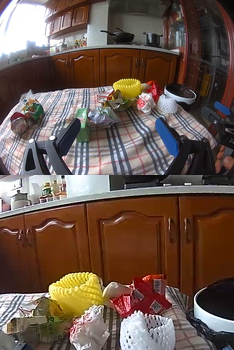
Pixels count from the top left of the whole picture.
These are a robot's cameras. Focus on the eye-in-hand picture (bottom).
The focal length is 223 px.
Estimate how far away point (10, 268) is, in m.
1.373
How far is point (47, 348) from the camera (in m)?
0.321
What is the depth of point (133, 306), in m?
0.335
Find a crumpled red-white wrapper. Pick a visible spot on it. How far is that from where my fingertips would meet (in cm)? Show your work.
Where the fingertips would meet: pixel (127, 340), depth ≈ 12.9 cm
Crumpled red-white wrapper: pixel (89, 332), depth ≈ 29.1 cm
Forward = object depth − fingertip depth = 29.1 − 12.9 = 16.2 cm
Right of the fingertips ≈ -5.0 cm
Down from the fingertips ≈ 3.6 cm
Straight-line distance = √(forward² + right² + down²) = √(16.2² + (-5.0)² + 3.6²) = 17.3 cm
